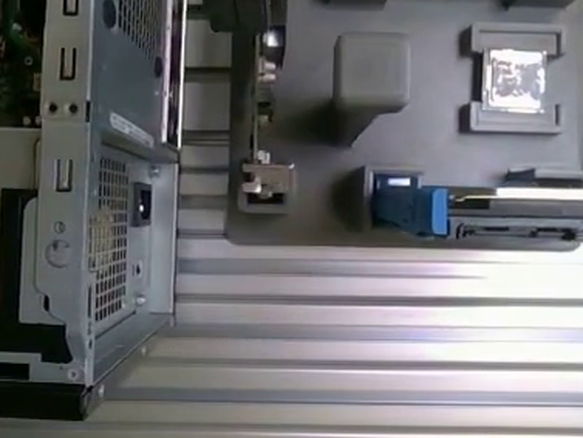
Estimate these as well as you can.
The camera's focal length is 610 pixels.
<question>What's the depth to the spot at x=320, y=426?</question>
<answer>14.9 in</answer>
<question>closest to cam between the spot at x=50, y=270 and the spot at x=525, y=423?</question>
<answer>the spot at x=50, y=270</answer>
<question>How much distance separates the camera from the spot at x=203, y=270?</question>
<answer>14.9 in</answer>
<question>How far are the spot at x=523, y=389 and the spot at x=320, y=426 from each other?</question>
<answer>5.0 in</answer>
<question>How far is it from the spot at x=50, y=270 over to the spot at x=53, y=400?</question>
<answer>1.8 in</answer>
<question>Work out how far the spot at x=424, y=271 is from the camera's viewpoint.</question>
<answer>14.9 in</answer>
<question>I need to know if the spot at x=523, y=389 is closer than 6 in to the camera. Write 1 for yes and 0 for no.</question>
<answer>0</answer>
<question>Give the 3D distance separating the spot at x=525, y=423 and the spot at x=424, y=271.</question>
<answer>4.4 in</answer>
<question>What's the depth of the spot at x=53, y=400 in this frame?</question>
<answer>8.2 in</answer>
